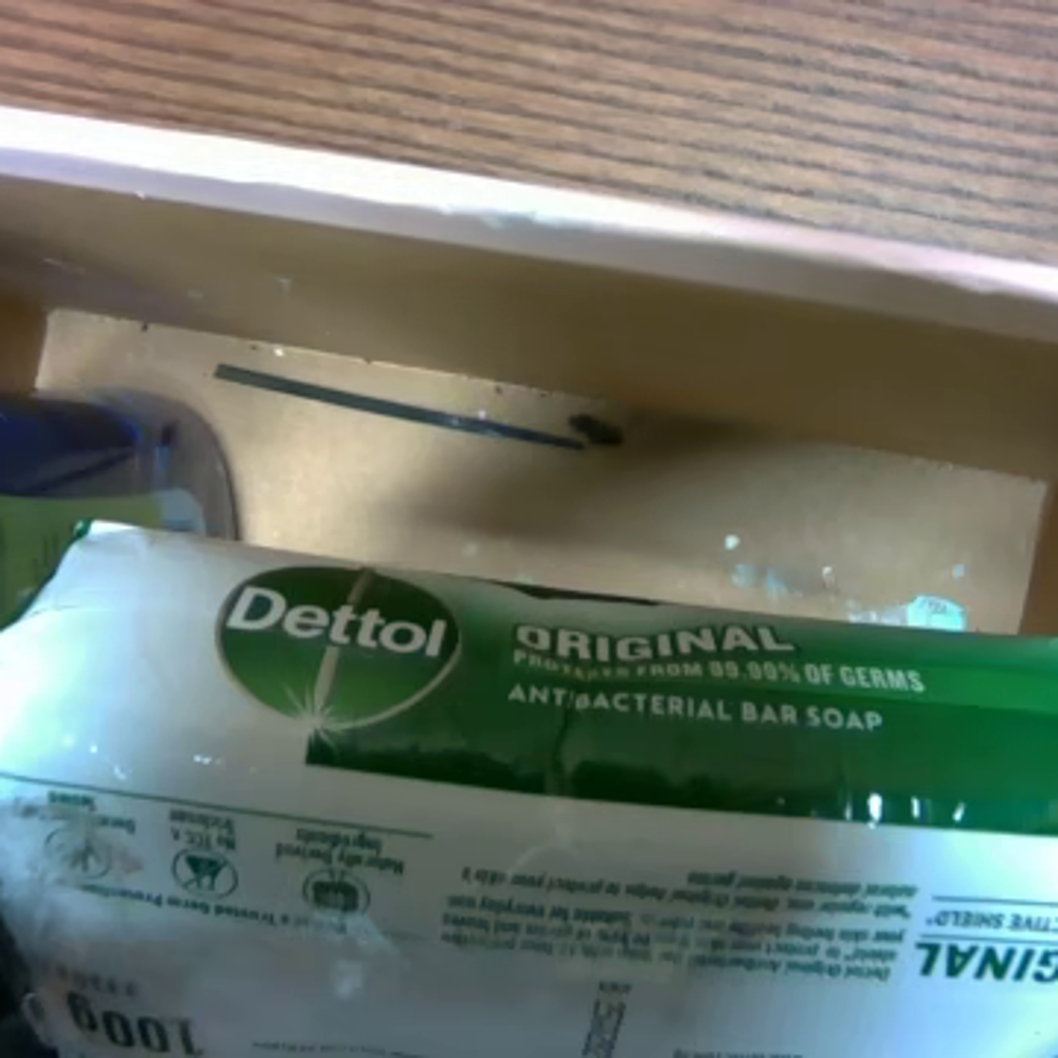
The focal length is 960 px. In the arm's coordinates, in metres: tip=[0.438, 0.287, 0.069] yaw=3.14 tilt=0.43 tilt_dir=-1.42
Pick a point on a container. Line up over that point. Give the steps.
Container: pixel (650, 468)
Where the gripper would land: (544, 875)
Error right in the picture ≈ 0.013 m
Error up in the picture ≈ 0.045 m
Picture right, in the arm's axes = (cos(yaw), sin(yaw)) = (cos(3.14), sin(3.14)) = (-1.000, 0.002)
Picture up, in the arm's axes = (-sin(yaw), cos(yaw)) = (-0.002, -1.000)
Move = error right · picture right + error up · picture up = 0.013 · (-1.000, 0.002) + 0.045 · (-0.002, -1.000) = (-0.013, -0.045) m
New position = tip + move = (0.438, 0.287) + (-0.013, -0.045) = (0.425, 0.242) m
Length of the move = √((-0.013)² + (-0.045)²) = 0.047 m
Already lined up (within 0.02 m)? 0.047 ≥ 0.02, so no
